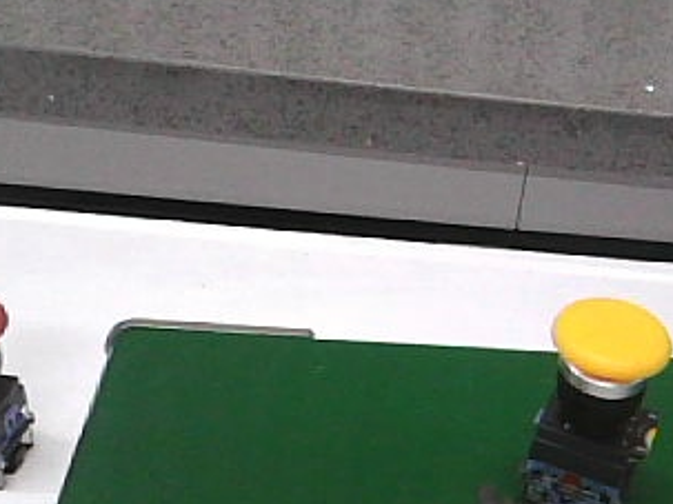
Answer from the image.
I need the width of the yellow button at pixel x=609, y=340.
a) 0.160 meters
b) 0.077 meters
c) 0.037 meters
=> c
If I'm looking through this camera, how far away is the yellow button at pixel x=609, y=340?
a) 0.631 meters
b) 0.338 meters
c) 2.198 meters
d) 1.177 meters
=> b
